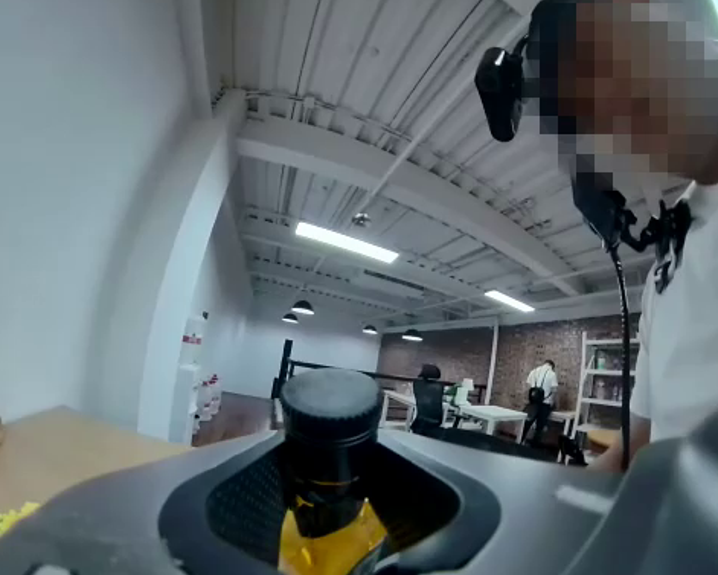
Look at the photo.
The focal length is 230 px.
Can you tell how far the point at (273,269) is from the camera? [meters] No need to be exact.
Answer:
Looks like 4.5 m.
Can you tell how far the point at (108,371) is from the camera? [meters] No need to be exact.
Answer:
Looks like 0.7 m.
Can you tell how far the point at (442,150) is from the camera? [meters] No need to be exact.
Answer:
Looks like 1.9 m.
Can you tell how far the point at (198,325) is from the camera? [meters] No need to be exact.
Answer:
Looks like 1.7 m.
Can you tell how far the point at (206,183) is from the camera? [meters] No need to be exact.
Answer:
Looks like 1.2 m.
